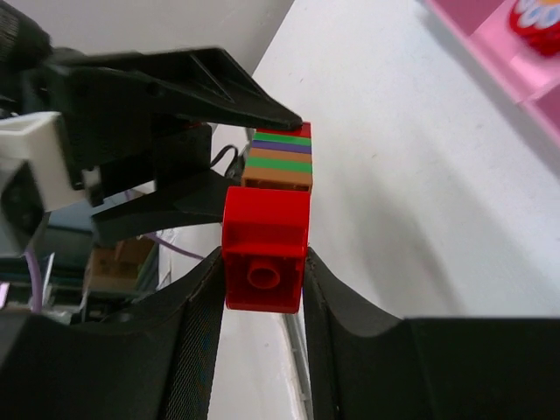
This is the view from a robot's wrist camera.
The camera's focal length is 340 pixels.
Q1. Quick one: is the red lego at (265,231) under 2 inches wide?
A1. yes

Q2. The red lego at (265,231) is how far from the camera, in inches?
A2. ~4.9 inches

